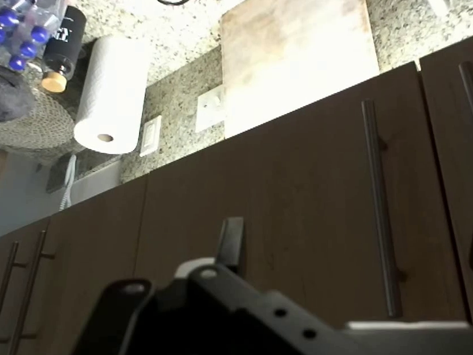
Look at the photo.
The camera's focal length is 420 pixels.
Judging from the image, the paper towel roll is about 32.6 cm long.
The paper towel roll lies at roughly 109.2 cm from the camera.
